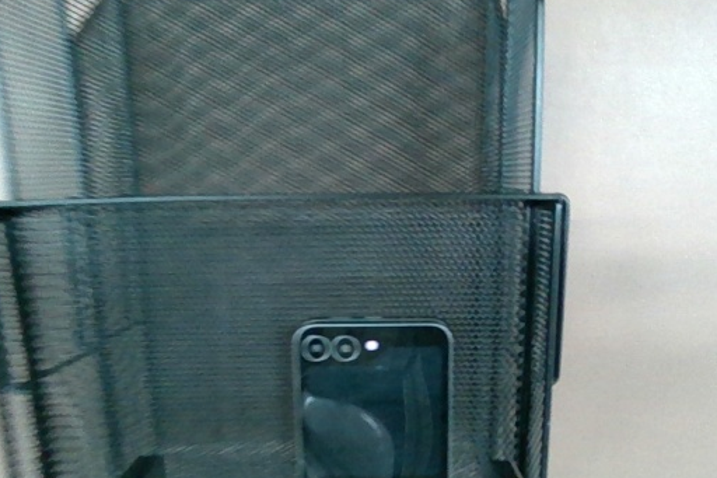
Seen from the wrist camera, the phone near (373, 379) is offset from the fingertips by 15 mm to the right.
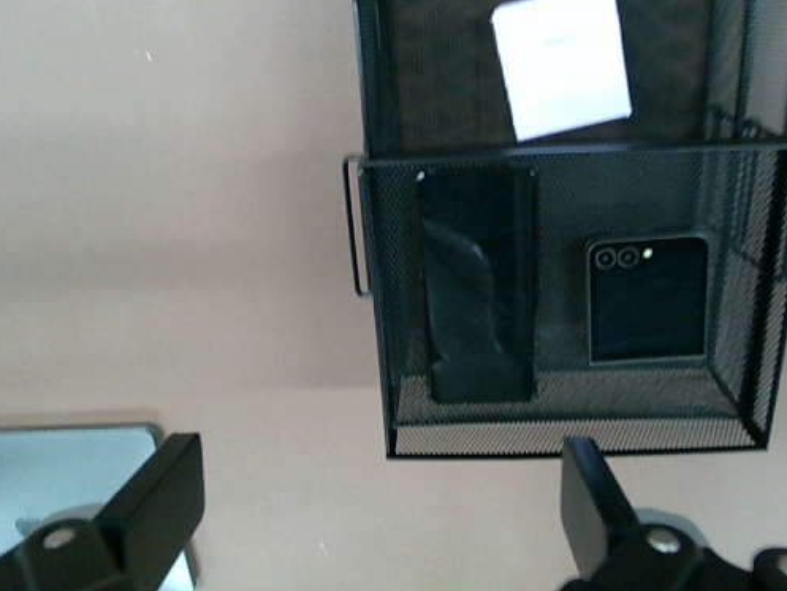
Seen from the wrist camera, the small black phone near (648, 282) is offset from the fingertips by 144 mm to the right.
